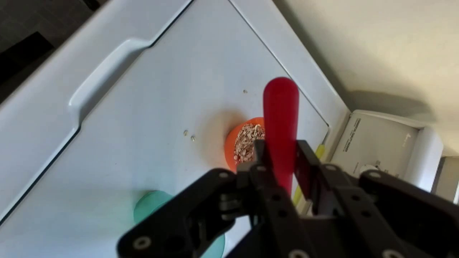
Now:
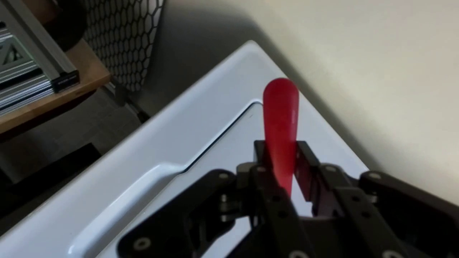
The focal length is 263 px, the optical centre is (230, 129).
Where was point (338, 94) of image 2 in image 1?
out of view
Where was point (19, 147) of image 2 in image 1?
out of view
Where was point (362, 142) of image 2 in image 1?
[304, 25]
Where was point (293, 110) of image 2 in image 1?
moved
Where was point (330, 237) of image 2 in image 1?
on the gripper
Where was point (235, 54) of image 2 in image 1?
out of view
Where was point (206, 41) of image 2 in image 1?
out of view
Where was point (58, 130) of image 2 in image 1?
out of view
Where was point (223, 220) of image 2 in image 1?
on the gripper
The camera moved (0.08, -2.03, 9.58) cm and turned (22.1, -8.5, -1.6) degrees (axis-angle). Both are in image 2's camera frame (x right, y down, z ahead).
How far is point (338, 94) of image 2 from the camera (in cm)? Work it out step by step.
Match in image 1: out of view, so can't triangulate
Estimated depth: about 51.5 cm
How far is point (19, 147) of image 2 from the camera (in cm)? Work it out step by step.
Match in image 1: out of view, so can't triangulate
Estimated depth: about 103.1 cm
